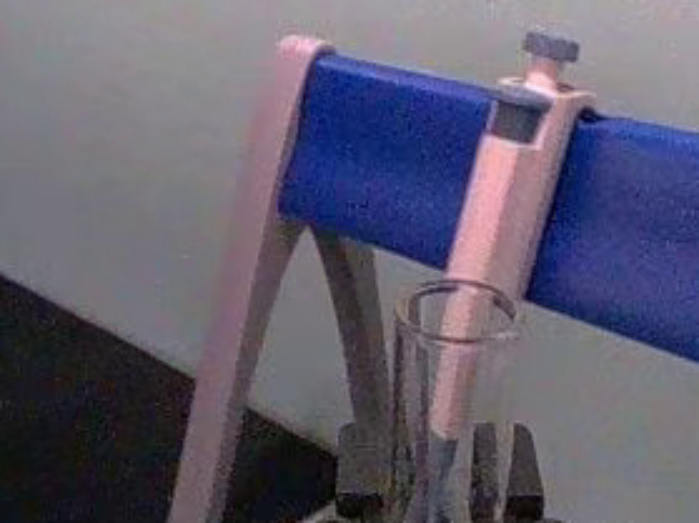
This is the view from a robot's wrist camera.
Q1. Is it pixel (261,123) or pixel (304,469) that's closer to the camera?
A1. Pixel (261,123) is in front.

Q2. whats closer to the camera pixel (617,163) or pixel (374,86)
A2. That's pixel (617,163).

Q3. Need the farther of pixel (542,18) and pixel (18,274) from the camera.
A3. That would be pixel (18,274).

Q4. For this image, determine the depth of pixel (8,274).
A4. That's 84.9 cm.

